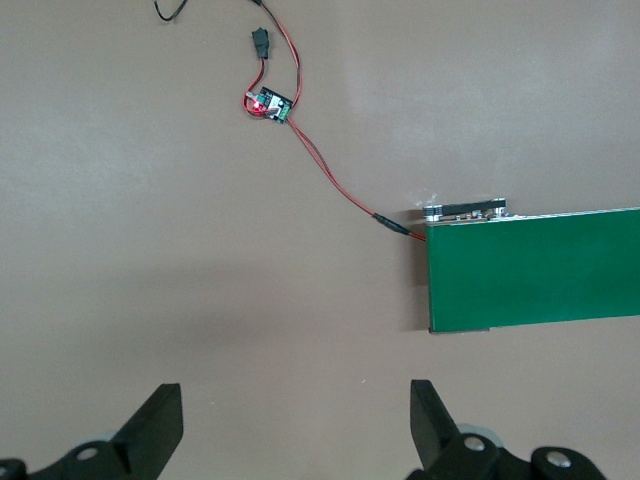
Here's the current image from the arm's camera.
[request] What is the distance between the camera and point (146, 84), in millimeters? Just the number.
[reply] 555
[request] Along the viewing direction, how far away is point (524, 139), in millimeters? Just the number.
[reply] 561
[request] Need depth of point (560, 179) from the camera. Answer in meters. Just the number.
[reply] 0.57
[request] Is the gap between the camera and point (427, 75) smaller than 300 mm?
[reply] no
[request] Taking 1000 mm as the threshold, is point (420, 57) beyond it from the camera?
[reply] no
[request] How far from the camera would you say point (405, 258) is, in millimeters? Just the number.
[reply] 591
